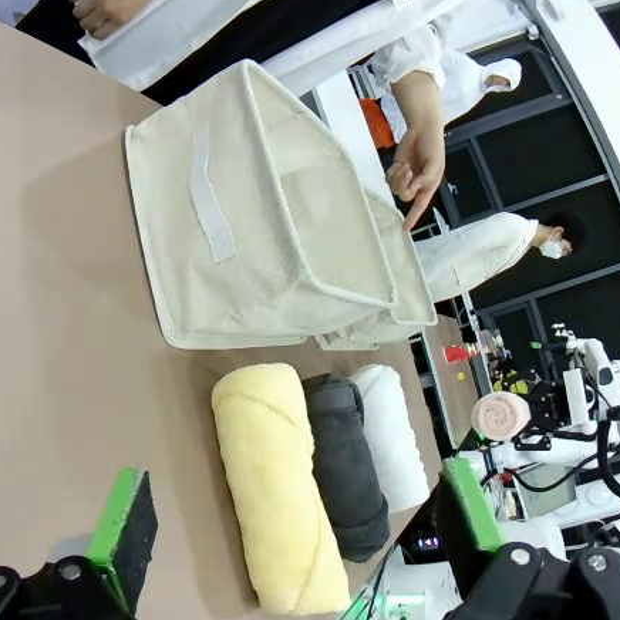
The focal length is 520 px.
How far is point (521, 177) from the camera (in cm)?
387.8
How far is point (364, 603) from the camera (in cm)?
91.0
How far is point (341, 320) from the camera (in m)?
0.531
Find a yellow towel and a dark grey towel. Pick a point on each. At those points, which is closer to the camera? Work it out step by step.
Yellow towel: at (296, 570), depth ~ 38.3 cm
Dark grey towel: at (353, 499), depth ~ 52.0 cm
Comparison: 38.3 < 52.0
Answer: yellow towel
